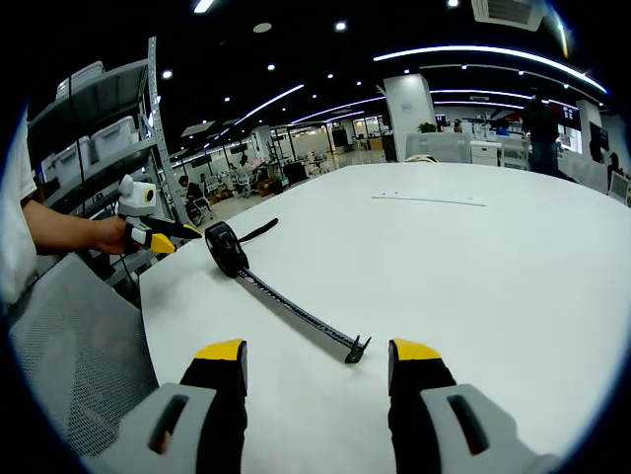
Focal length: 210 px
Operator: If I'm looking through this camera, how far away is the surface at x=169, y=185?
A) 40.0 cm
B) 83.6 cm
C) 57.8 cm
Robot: B
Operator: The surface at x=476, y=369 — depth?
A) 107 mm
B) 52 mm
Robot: A
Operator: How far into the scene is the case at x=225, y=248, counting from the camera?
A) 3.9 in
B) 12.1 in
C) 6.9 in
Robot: B
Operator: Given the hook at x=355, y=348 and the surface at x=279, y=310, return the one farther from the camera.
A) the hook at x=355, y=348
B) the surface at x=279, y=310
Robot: B
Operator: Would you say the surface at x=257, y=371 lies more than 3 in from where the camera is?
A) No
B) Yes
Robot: B
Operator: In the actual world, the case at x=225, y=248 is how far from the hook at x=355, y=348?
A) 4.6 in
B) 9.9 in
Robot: B
